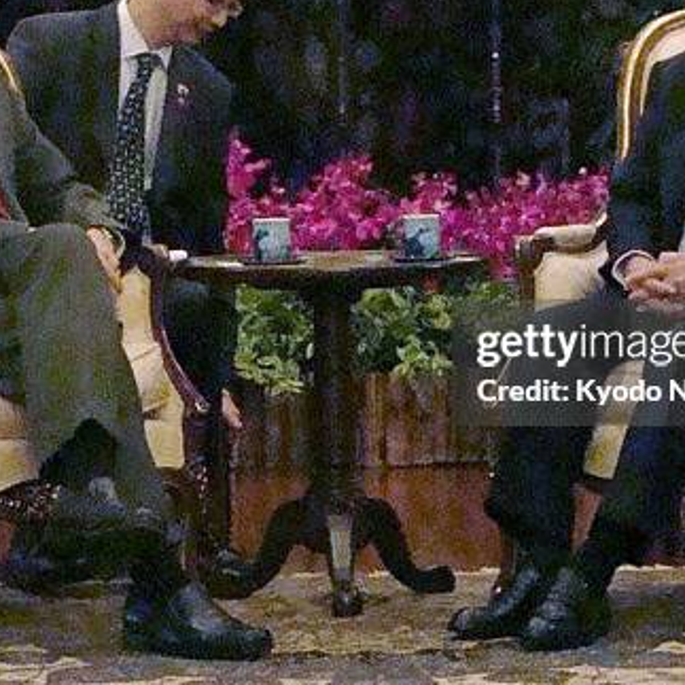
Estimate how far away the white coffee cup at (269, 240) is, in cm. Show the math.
Edge pixels: (272, 217), (272, 263)
Physical span ≈ 8.3 cm
Span in the image = 263 - 217 = 46 px
Focal length ≈ 4860 px
Depth = focal length · physical span / span in the image = 4860 · 8.3 / 46 = 876.9 cm
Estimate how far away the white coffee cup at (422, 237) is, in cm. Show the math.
Edge pixels: (419, 213), (419, 261)
Physical span ≈ 8.5 cm
Span in the image = 261 - 213 = 48 px
Depth = focal length · physical span / span in the image = 4860 · 8.5 / 48 = 860.6 cm
